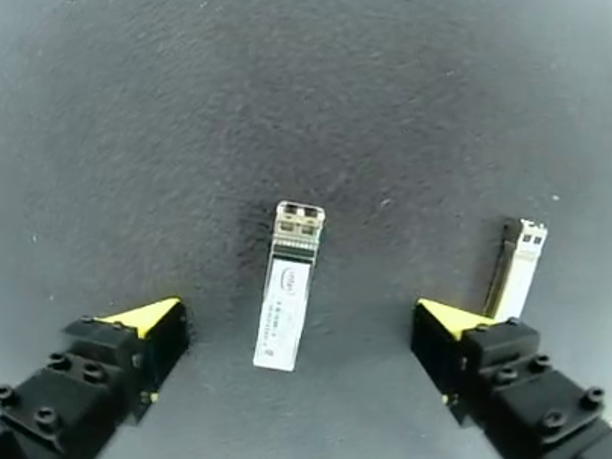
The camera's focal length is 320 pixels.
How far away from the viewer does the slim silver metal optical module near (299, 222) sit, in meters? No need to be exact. 0.09 m
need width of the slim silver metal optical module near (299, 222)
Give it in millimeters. 12 mm
